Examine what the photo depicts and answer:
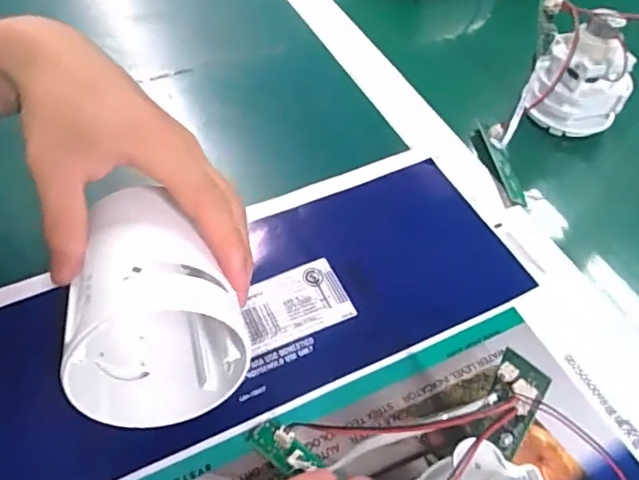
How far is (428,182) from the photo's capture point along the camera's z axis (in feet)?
1.21

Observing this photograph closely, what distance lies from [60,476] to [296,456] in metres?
0.12

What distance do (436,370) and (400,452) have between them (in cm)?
4.9

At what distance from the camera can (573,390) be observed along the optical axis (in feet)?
0.93

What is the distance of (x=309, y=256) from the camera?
34.0cm

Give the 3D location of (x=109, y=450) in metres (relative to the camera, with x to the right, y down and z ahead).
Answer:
(-0.104, 0.105, 0.268)

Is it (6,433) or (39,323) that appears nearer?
(6,433)

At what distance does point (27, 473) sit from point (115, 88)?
7.51 inches

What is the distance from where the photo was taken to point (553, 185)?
0.83 meters

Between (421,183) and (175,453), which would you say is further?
(421,183)

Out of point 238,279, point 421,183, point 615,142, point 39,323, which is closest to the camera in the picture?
point 238,279

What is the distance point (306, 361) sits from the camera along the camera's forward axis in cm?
29.9

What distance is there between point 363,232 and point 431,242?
1.71 inches

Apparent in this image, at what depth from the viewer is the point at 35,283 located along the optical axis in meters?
0.32

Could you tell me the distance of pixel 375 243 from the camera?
1.132 feet

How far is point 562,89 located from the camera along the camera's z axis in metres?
0.39

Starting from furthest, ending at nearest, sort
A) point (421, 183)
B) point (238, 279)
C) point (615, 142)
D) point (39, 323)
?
1. point (615, 142)
2. point (421, 183)
3. point (39, 323)
4. point (238, 279)

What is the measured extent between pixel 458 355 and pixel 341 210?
0.12 metres

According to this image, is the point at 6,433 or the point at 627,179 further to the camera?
the point at 627,179

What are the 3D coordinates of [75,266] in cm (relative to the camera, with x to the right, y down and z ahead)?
(-11.2, 1.2, 24.7)

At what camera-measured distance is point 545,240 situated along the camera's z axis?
1.130 ft

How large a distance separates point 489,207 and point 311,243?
0.12 meters

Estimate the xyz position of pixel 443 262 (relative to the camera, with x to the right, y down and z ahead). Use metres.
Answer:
(0.077, 0.014, 0.337)
